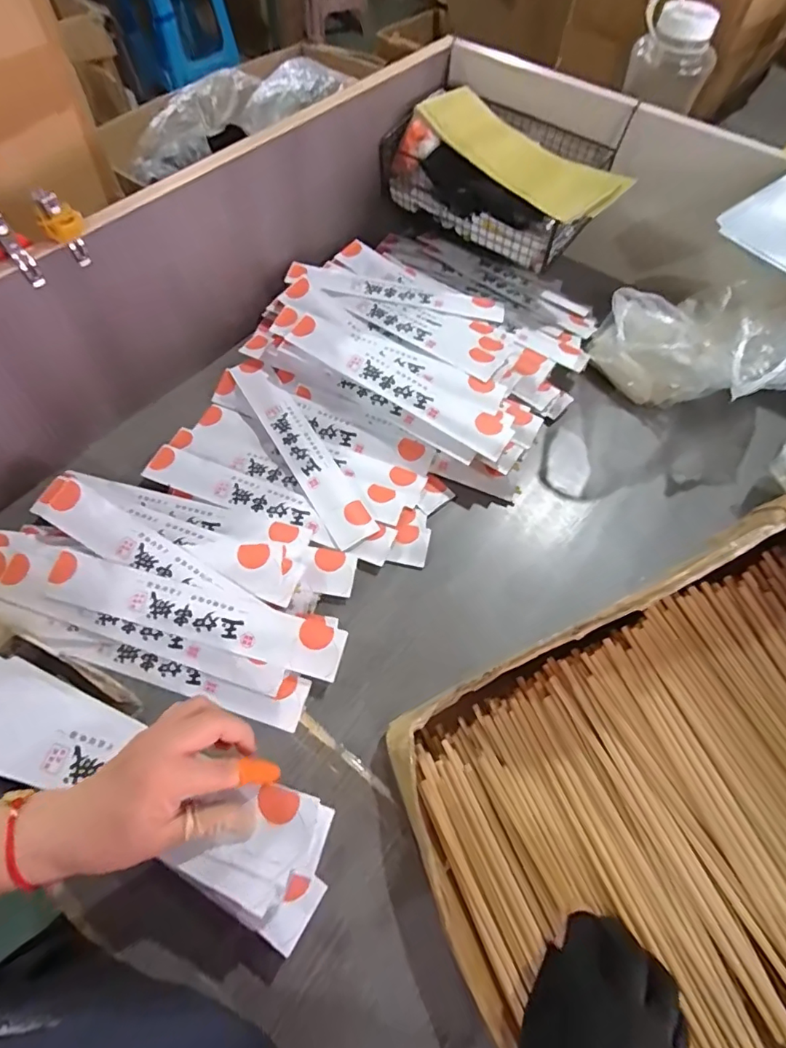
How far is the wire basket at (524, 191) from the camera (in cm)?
68.7
